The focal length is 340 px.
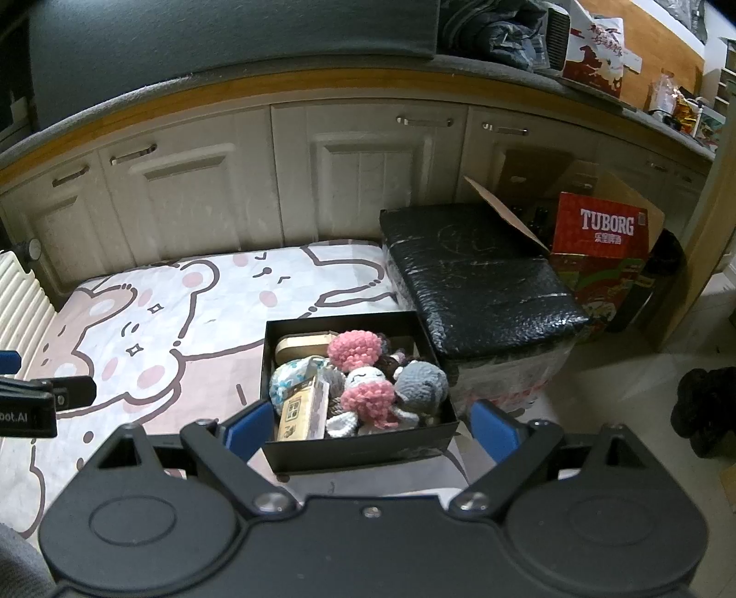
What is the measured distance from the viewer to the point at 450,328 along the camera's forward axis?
422mm

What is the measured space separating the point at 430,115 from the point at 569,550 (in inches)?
24.98

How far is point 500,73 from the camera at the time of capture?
1.476ft

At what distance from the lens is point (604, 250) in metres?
0.526

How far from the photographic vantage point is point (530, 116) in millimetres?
540

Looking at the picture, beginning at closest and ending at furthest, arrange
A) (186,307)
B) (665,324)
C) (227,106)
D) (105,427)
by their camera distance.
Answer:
(105,427), (227,106), (186,307), (665,324)

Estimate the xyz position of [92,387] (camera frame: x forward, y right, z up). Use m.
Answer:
(0.153, -0.172, -0.041)

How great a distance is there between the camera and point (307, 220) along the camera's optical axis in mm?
644

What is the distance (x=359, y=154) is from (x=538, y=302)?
1.291 ft

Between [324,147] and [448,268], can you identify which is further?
[324,147]

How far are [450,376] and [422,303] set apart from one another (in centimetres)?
10.5

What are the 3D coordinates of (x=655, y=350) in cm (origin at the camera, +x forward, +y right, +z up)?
(72.1, 78.3, -8.8)

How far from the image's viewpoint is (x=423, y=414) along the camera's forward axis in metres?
0.344

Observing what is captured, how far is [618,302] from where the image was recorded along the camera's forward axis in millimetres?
637

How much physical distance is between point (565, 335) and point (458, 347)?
6.32 inches

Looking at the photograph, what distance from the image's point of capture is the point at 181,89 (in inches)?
14.92

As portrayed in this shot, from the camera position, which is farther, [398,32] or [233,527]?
[398,32]

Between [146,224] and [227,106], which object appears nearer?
[227,106]

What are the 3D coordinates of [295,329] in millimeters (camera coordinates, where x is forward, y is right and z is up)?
(432, -103, -12)

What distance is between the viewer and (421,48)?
0.408 meters

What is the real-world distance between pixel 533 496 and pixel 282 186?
2.065ft

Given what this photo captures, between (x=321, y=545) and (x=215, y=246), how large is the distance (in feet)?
2.293

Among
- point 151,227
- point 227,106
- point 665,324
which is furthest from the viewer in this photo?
point 665,324
